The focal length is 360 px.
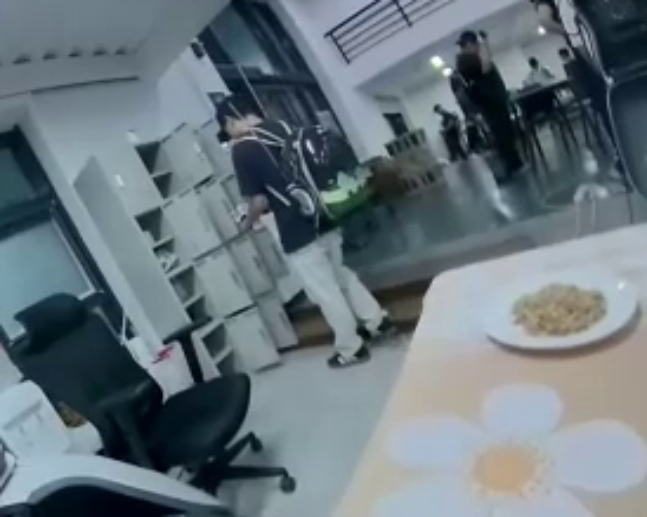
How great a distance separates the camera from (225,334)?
2362 millimetres

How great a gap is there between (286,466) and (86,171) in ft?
6.895

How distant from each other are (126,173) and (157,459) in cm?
177.4

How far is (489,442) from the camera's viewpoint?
0.238 m

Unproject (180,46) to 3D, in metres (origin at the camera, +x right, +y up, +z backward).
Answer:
(-1.045, 1.851, -2.771)

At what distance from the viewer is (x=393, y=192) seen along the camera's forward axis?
4.895 m

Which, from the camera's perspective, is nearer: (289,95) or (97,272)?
(97,272)

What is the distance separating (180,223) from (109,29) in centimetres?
173.1

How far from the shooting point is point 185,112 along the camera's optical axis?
10.672 ft

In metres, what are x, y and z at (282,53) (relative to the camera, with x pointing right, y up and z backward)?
(-0.419, 2.937, -5.059)

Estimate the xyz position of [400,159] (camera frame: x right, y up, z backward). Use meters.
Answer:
(0.999, 1.265, -4.889)

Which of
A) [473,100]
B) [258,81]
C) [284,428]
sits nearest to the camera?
[284,428]

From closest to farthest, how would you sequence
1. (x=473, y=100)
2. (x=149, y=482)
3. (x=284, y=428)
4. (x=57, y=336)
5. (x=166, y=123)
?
(x=149, y=482) < (x=57, y=336) < (x=284, y=428) < (x=166, y=123) < (x=473, y=100)

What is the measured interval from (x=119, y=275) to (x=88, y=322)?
3.319 ft

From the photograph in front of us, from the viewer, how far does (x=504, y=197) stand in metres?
3.287

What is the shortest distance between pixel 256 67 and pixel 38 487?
17.091ft

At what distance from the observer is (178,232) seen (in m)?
2.234

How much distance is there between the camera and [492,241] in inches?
98.51

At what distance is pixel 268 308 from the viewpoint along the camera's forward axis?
8.373 feet

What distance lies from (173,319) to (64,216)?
1.193 m

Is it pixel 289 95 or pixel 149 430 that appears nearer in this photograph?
pixel 149 430

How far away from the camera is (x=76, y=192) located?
208.2 cm
